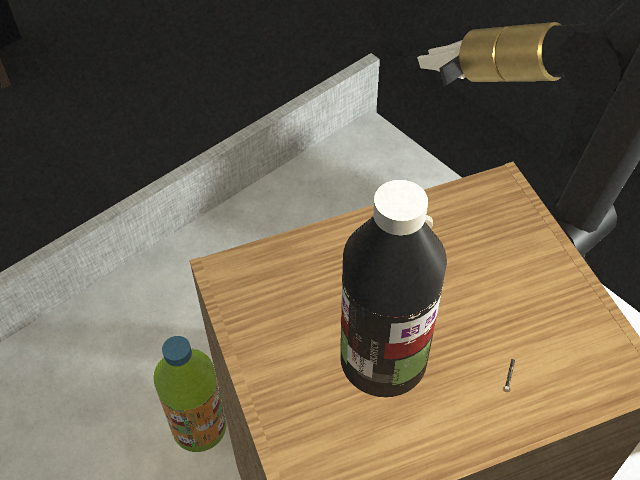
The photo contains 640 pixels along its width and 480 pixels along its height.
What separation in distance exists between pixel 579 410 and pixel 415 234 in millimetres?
206

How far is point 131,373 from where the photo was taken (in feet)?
3.50

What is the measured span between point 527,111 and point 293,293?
2.06 metres

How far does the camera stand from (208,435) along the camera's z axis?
97.4 centimetres

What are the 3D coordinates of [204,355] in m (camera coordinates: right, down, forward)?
(-0.131, 0.131, 0.918)

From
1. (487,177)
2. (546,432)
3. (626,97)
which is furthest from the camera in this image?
(626,97)

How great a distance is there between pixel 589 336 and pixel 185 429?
518 millimetres

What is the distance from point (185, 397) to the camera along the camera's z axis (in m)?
0.89

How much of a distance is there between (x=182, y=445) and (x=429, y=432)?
51.3 centimetres

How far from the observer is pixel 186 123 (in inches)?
104.97

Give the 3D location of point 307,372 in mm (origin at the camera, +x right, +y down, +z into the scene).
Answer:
(-9, 96, 589)

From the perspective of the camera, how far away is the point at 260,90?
2760 millimetres

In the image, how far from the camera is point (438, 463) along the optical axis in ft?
1.79

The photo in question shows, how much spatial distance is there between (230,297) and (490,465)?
22.9 cm

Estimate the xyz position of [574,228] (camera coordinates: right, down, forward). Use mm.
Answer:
(314, -14, 1001)

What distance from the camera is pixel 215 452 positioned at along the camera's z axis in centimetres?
100.0

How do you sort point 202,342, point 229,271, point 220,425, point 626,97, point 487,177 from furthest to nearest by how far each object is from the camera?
point 202,342 → point 220,425 → point 626,97 → point 487,177 → point 229,271

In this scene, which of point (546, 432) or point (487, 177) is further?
point (487, 177)

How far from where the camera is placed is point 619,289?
2.25m

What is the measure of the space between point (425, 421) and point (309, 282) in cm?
14.3

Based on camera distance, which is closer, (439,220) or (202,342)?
(439,220)

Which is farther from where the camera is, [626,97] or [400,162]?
[400,162]

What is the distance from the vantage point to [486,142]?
260.3cm
